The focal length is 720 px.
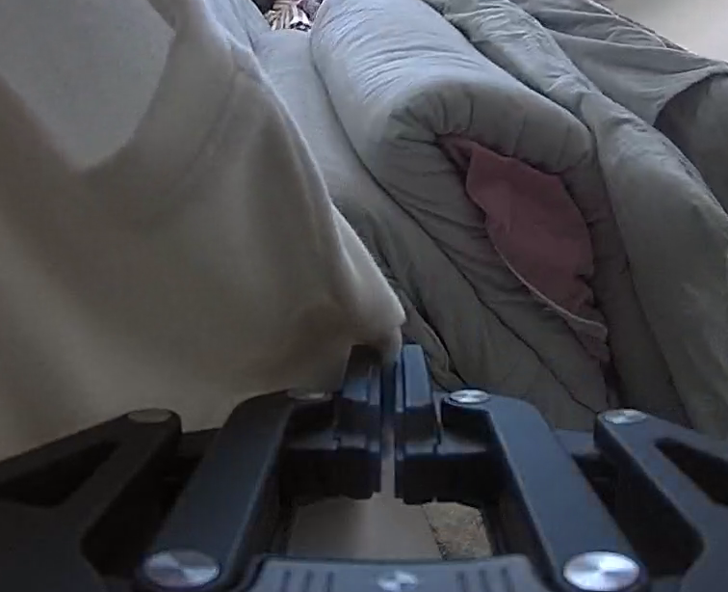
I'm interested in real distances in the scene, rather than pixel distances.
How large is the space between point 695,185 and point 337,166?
0.748 ft

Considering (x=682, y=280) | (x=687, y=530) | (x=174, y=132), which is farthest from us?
(x=682, y=280)

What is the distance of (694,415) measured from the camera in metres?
0.535

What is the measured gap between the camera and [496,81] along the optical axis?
17.13 inches

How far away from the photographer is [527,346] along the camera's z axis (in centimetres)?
49.0

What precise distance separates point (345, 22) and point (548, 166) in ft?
1.000

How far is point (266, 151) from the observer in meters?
0.142

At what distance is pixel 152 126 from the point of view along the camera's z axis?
13.1cm

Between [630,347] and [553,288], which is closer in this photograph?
[553,288]

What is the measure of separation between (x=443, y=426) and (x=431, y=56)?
19.03 inches

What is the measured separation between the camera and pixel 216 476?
0.079 meters

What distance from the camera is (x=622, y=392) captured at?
1.791 feet

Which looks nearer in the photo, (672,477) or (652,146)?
(672,477)

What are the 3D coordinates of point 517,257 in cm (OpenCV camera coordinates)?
(9.7, -2.3, 44.4)

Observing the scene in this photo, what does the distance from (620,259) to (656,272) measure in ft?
0.105

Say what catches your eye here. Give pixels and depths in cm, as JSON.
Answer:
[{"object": "rolled grey quilt", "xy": [531, 168], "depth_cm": 43.9}]

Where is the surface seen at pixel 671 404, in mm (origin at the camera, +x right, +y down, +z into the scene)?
(254, 97, 556)

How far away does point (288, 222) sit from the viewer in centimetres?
14.6
